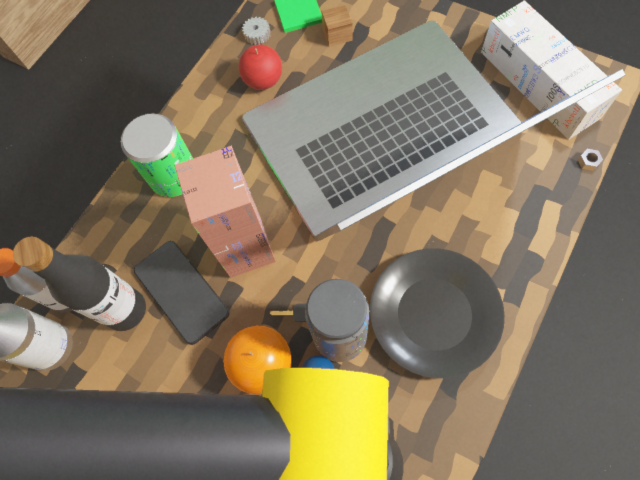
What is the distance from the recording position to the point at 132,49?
1.76m

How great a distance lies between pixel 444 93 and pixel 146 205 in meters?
0.47

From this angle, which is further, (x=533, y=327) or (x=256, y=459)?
(x=533, y=327)

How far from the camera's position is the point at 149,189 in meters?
0.80

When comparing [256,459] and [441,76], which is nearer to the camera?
[256,459]

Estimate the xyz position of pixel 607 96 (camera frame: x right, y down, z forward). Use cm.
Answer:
(38.8, -19.4, 72.7)

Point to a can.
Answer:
(155,152)

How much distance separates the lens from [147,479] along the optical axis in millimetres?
288

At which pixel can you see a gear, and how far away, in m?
(256, 30), 0.871 m

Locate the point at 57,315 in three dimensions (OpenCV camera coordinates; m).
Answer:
(-0.358, 0.103, 0.733)

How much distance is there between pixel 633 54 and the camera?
163.7cm

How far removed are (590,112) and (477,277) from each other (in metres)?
0.28

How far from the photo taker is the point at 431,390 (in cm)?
66.9

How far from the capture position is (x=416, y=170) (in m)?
0.77

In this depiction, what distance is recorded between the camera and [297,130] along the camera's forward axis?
803 millimetres

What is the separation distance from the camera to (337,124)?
2.634 feet

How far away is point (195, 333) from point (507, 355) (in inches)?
15.79

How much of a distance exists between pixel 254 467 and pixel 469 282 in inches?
18.56

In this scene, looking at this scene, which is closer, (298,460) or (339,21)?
(298,460)
